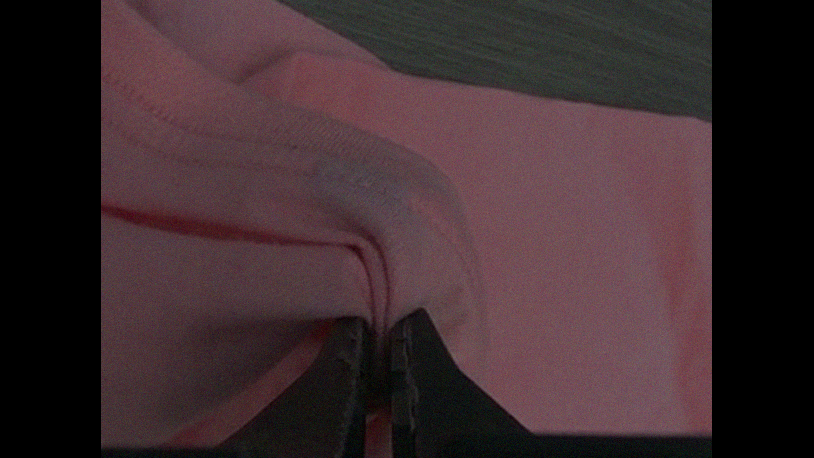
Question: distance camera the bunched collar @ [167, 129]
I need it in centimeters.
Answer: 16.3 cm.

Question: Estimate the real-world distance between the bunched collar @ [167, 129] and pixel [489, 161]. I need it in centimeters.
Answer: 12.5 cm.

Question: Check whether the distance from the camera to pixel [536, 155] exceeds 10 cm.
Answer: Yes.

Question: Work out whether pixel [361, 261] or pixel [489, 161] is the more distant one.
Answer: Pixel [489, 161].

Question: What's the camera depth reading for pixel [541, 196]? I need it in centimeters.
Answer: 26.8 cm.

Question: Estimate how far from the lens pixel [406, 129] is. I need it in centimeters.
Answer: 24.5 cm.

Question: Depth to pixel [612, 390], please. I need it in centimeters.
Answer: 27.1 cm.

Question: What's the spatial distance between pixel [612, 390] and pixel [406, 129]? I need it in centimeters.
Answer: 11.7 cm.

